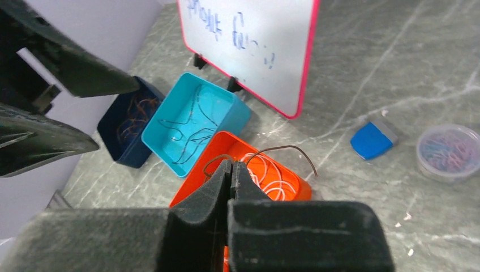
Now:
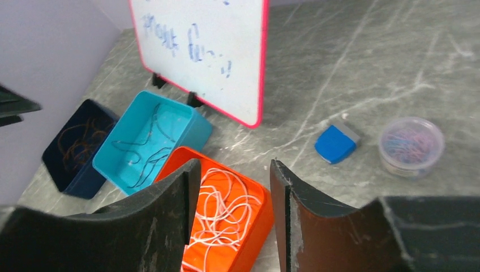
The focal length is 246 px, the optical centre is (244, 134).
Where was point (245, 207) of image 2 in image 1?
[279, 191]
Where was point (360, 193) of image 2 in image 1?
[391, 191]
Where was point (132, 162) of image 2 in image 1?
[175, 139]
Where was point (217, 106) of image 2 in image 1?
[257, 94]
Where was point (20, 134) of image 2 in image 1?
[77, 104]
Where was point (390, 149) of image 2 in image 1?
[428, 154]
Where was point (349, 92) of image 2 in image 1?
[392, 88]
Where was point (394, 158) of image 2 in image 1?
[431, 164]
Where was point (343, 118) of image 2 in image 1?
[383, 115]
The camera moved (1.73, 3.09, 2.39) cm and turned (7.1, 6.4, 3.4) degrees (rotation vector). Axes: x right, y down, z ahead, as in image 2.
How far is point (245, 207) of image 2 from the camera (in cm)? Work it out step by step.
Same point in image 1: (279, 191)
Lens distortion: small
Corrected for the turn = (279, 191) rotated by (-7.1, -6.4, -3.4) degrees = (256, 222)
Shift in y = 222 − 207 = 15 px
Pixels from centre = 222 − 134 = 88 px
Depth = (focal length × move down − pixels from centre × move ahead) ÷ shift = (246 × 3.09 − 88 × 2.39) ÷ 15 = (760.14 − 210.32) ÷ 15 = 549.82 ÷ 15 = 36.7 cm
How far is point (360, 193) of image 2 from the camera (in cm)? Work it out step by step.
Same point in image 1: (391, 191)
Lens distortion: small
Corrected for the turn = (391, 191) rotated by (-7.1, -6.4, -3.4) degrees = (364, 212)
Shift in y = 212 − 193 = 19 px
Pixels from centre = 212 − 134 = 78 px
Depth = (focal length × move down − pixels from centre × move ahead) ÷ shift = (246 × 3.09 − 78 × 2.39) ÷ 19 = (760.14 − 186.42) ÷ 19 = 573.72 ÷ 19 = 30.2 cm
